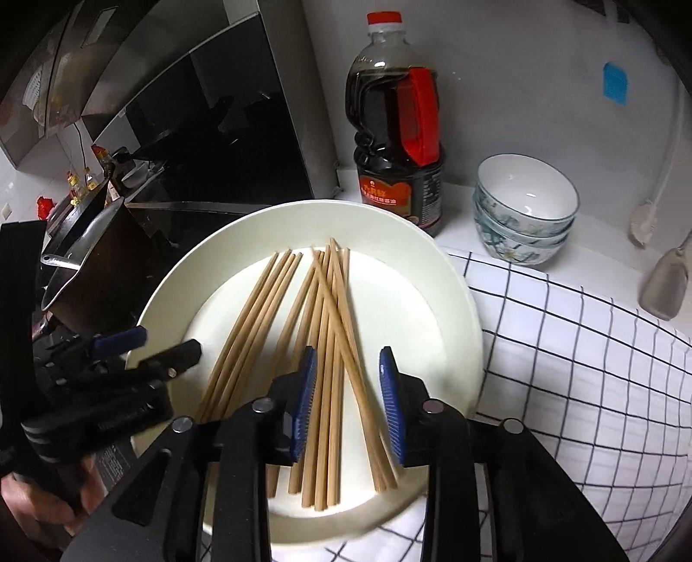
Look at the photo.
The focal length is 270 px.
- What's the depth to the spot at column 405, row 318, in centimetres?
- About 22.4 cm from the camera.
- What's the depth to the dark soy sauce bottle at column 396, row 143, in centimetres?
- About 22.3 cm from the camera.
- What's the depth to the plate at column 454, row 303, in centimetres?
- About 17.9 cm from the camera.
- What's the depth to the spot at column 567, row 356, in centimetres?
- About 19.0 cm from the camera.
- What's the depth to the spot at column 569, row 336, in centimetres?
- About 19.6 cm from the camera.
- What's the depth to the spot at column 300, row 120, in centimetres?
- About 26.9 cm from the camera.
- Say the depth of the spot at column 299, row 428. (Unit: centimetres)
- Somewhere near 7.4 cm.
